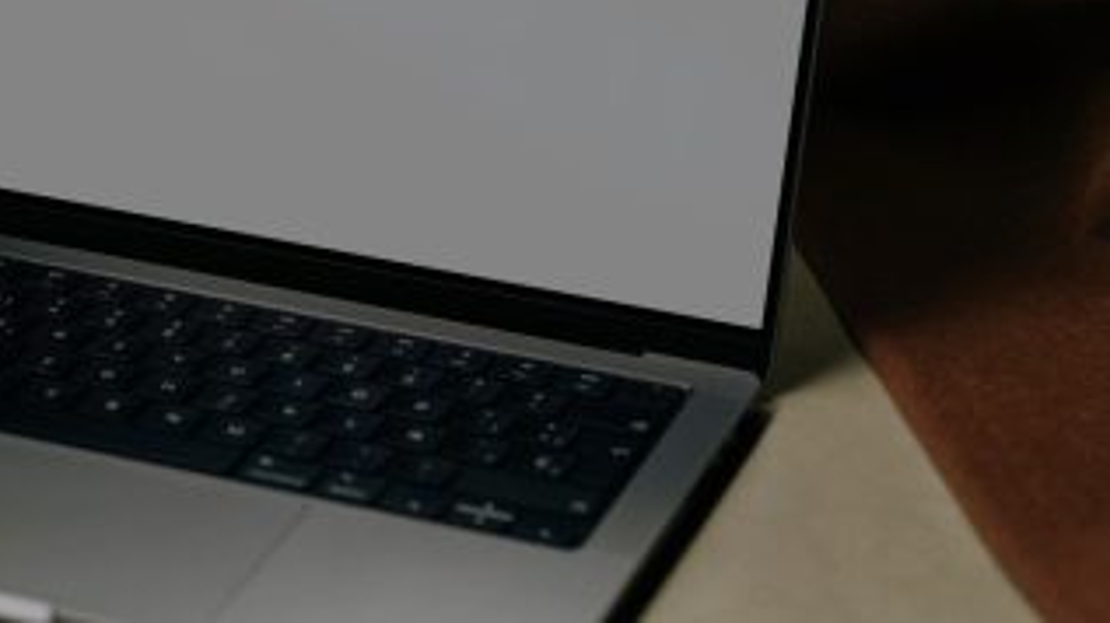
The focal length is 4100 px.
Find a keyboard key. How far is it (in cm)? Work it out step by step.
Position in the image: (526, 491)
Edges: (456, 477), (600, 505)
Size in the image = sqrt((600 - 456)**2 + (505 - 477)**2) = 147 px
Physical size ~ 4.0 cm
Distance from the camera = focal length * physical size / size in the image = 4100 * 4.0 / 147 = 111.6 cm
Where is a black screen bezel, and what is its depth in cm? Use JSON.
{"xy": [299, 257], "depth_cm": 124.2}
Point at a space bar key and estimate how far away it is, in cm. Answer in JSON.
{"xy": [89, 435], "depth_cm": 116.6}
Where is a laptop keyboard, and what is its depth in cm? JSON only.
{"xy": [197, 383], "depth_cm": 118.6}
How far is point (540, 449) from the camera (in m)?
1.150
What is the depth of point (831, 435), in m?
1.184
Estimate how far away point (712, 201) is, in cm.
120.0
